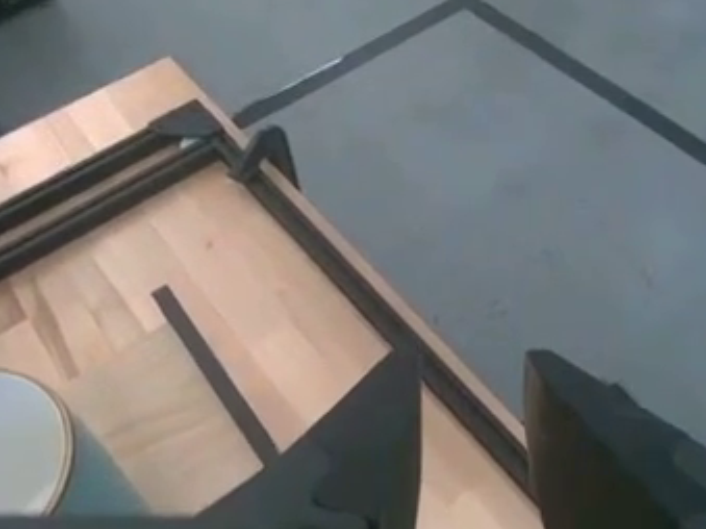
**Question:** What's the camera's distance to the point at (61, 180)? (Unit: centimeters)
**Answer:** It's roughly 71.4 cm from the lens.

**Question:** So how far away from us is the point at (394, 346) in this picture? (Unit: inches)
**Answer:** It's about 23.0 in away.

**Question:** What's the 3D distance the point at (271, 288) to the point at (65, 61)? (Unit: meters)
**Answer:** Close to 1.984 m.

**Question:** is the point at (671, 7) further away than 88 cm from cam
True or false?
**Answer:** true

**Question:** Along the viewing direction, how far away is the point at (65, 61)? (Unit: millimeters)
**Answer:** I'd say 2296 mm.

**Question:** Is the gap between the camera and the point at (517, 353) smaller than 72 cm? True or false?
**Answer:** false

